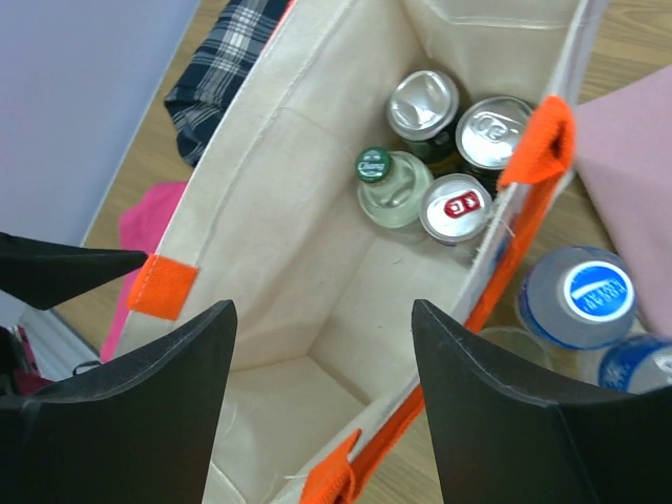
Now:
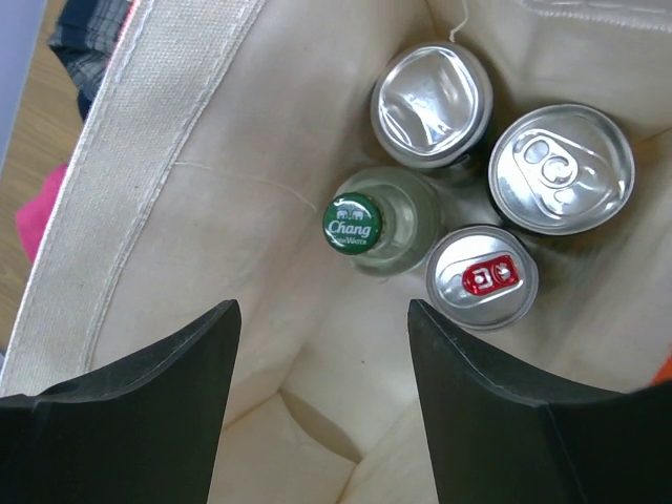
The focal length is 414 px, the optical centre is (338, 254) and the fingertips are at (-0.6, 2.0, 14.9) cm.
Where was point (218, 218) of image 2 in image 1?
[297, 151]
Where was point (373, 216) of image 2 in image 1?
[385, 158]
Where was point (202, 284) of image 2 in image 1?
[281, 198]
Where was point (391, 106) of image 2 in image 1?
[399, 104]
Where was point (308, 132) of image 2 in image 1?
[352, 106]
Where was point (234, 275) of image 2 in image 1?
[299, 198]
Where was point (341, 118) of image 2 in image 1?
[370, 108]
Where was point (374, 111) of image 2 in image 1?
[389, 109]
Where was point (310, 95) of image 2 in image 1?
[354, 84]
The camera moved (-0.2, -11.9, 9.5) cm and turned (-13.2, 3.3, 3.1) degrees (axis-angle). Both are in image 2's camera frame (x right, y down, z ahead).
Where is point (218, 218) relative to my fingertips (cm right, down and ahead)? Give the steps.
In image 1: (297, 151)
Lens distortion: small
Without the rotation = (297, 151) rotated by (13.2, -3.3, -3.1) degrees = (259, 44)
Shift in y = 44 - 218 = -174 px
Pixels from centre = 44 - 254 = -210 px
Depth = (focal length * move down - pixels from centre * move ahead) / shift = (414 * (-11.9) - (-210) * 9.5) / (-174) = (-4926.6 - (-1995)) / (-174) = -2931.6 / (-174) = 16.8 cm
Right of the camera = (x - centre x) * depth / focal length = (218 - 338) * 16.8 / 414 = -4.9 cm
Down from the camera = (y - centre y) * depth / focal length = (218 - 254) * 16.8 / 414 = -1.5 cm
Offset = (right, down, depth) - fingertips = (-4.9, -1.5, 16.8) - (-0.6, 2.0, 14.9) = (-4.3, -3.5, 1.9) cm
Is that point where the fingertips would close? no
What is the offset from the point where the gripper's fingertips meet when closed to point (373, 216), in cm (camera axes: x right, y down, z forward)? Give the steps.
In image 1: (385, 158)
Lens distortion: small
Without the rotation = (385, 158) rotated by (13.2, -3.3, -3.1) degrees = (355, 49)
Shift in y = 49 - 216 = -167 px
Pixels from centre = 49 - 254 = -205 px
Depth = (focal length * move down - pixels from centre * move ahead) / shift = (414 * (-11.9) - (-205) * 9.5) / (-167) = (-4926.6 - (-1947.5)) / (-167) = -2979.1 / (-167) = 17.8 cm
Right of the camera = (x - centre x) * depth / focal length = (373 - 338) * 17.8 / 414 = 1.5 cm
Down from the camera = (y - centre y) * depth / focal length = (216 - 254) * 17.8 / 414 = -1.6 cm
Offset = (right, down, depth) - fingertips = (1.5, -1.6, 17.8) - (-0.6, 2.0, 14.9) = (2.1, -3.6, 2.9) cm
Is that point where the fingertips would close? no
